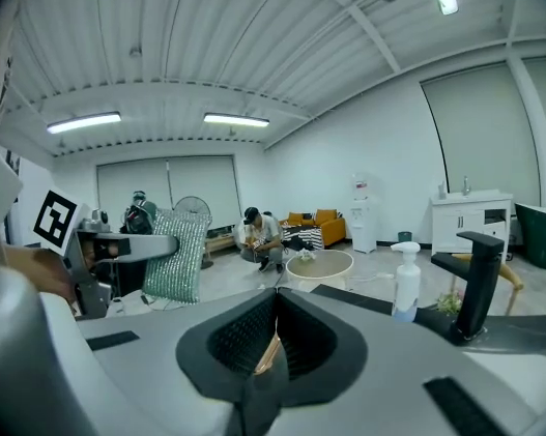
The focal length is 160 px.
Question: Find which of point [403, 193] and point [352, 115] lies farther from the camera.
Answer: Point [352, 115].

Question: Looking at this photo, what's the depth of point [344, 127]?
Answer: 2.47 m.

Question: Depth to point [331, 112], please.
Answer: 2.59 m.

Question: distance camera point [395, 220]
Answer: 2.11 m.

